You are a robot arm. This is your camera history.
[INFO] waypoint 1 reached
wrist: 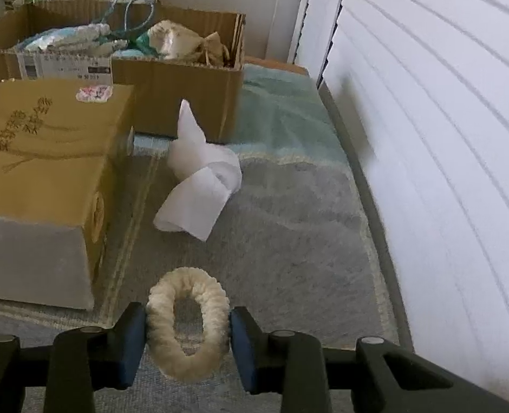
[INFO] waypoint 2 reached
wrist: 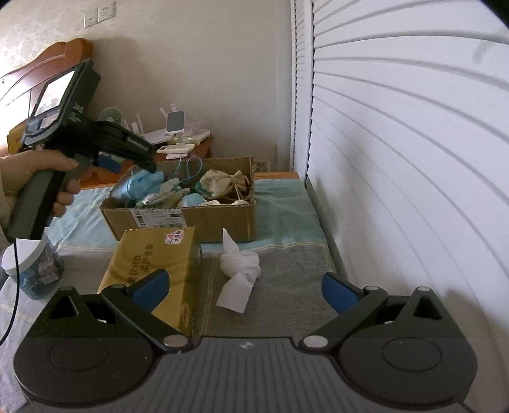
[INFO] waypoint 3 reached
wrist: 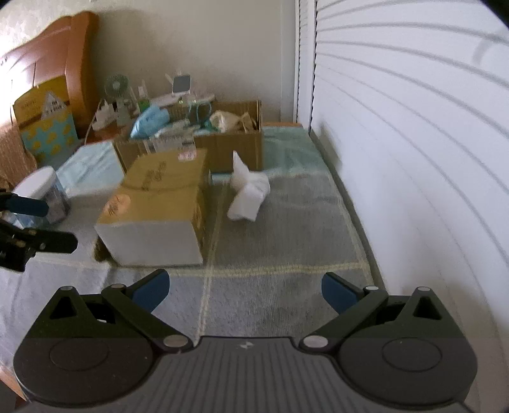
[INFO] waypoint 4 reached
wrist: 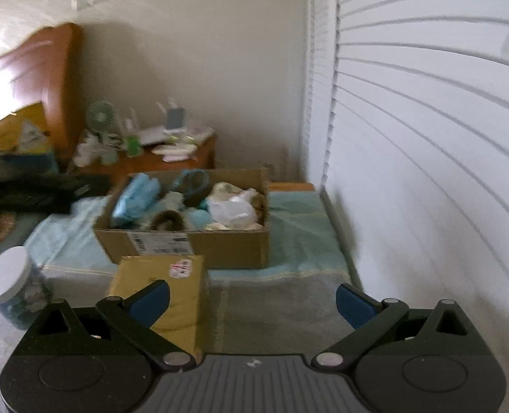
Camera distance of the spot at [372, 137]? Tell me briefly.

About 271 millimeters from the camera.

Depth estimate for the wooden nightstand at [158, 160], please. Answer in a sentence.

The depth is 752 millimeters.

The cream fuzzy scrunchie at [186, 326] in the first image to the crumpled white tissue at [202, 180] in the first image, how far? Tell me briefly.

Roughly 75 millimeters in a straight line.

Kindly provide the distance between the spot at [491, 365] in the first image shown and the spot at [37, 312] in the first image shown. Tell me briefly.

213 millimeters

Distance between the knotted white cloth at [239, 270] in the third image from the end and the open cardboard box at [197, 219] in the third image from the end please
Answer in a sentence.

The distance is about 96 millimeters.

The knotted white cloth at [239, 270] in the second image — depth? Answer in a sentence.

The depth is 243 millimeters.

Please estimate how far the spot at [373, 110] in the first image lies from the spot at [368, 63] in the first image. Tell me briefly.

~55 millimeters

